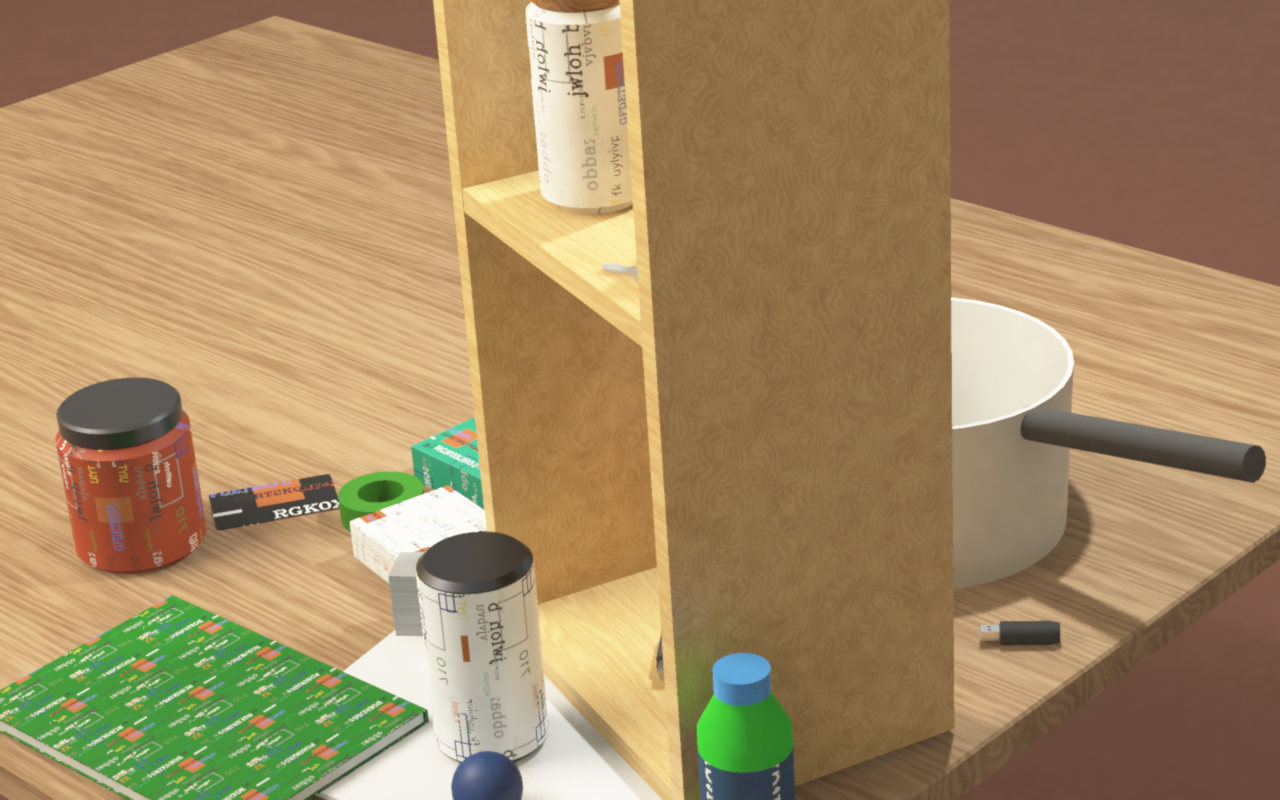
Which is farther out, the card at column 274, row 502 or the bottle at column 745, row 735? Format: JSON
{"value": "card"}
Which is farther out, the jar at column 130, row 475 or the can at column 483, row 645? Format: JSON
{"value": "jar"}
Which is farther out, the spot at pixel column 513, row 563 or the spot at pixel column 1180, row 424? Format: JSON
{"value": "spot at pixel column 1180, row 424"}
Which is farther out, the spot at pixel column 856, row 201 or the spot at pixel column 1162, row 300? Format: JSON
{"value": "spot at pixel column 1162, row 300"}
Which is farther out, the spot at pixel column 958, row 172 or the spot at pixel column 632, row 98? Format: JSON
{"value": "spot at pixel column 958, row 172"}
